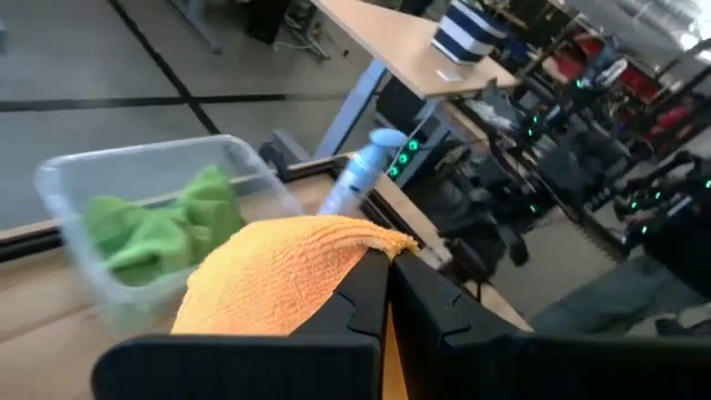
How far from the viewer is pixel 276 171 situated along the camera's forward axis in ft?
2.41

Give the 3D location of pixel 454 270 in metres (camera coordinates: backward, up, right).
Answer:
(-0.731, -0.137, 0.197)

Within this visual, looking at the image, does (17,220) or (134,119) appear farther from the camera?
(134,119)

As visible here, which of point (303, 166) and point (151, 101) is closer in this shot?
point (303, 166)

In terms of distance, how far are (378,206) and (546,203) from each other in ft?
1.32

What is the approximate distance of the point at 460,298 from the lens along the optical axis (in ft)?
0.24

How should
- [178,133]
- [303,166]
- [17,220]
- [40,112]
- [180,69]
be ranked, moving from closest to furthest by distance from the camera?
[303,166] < [17,220] < [40,112] < [178,133] < [180,69]

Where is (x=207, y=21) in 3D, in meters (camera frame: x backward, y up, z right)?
(-2.966, 1.508, -1.255)

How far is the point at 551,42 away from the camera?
3.28 m

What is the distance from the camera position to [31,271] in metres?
0.42

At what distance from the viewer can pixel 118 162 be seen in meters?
0.43

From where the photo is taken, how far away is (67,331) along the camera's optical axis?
15.79 inches

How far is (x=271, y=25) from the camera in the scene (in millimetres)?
3125

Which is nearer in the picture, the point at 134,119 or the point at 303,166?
the point at 303,166

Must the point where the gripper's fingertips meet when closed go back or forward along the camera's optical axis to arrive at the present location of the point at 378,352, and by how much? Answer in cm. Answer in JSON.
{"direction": "back", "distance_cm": 7.5}

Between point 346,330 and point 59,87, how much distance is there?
7.596 feet

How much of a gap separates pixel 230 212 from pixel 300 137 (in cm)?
203.9

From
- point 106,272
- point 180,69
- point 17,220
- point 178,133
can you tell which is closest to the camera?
point 106,272

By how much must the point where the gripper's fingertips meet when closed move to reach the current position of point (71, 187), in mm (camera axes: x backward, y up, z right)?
(-298, 37, -338)

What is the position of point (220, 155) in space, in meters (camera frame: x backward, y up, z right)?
(-0.546, 0.073, -0.209)

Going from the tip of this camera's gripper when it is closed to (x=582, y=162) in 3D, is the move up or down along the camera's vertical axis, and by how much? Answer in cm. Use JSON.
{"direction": "up", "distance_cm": 7.1}

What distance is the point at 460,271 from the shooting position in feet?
2.39

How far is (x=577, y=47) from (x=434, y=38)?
1.78 m

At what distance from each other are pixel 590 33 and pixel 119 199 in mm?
3879

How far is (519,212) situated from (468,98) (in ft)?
5.62

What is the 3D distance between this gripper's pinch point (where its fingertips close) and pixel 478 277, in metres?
0.62

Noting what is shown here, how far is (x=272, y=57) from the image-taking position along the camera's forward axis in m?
3.11
